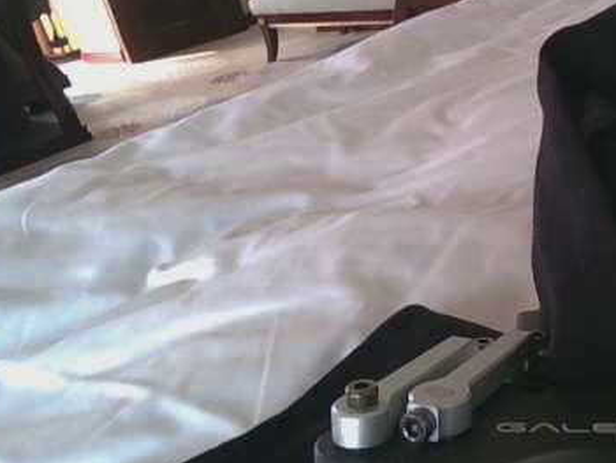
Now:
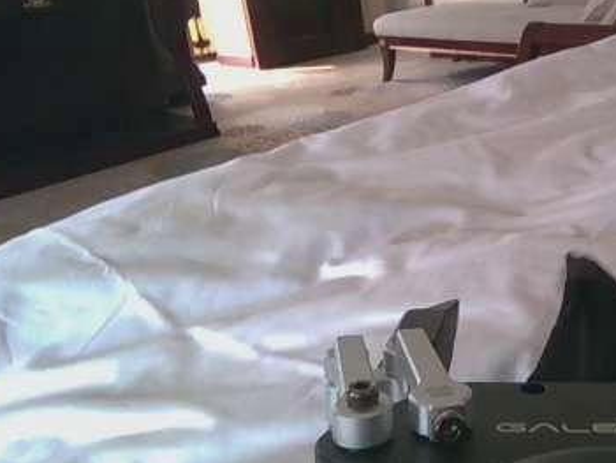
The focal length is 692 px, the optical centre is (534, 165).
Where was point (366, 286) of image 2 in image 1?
[193, 289]
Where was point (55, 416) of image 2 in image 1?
out of view
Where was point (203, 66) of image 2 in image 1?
[65, 66]
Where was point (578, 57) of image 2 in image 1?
[440, 18]
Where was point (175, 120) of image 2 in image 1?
[36, 129]
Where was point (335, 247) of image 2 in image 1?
[164, 251]
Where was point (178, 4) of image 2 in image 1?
[20, 0]
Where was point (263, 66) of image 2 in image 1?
[134, 59]
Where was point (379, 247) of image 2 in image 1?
[212, 244]
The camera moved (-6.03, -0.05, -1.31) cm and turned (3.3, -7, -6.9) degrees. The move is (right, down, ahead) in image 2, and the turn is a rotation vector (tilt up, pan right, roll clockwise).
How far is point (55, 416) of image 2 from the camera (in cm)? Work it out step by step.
Same point in image 1: out of view, so can't triangulate
Depth ≈ 38.3 cm
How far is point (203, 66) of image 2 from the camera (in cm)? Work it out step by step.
Same point in image 1: (65, 66)
Lens distortion: small
Without the rotation = (65, 66) rotated by (-3.3, 7, 6.9) degrees = (194, 65)
Shift in x = 194 - 203 = -9 px, too small to triangulate
Depth ≈ 478.9 cm
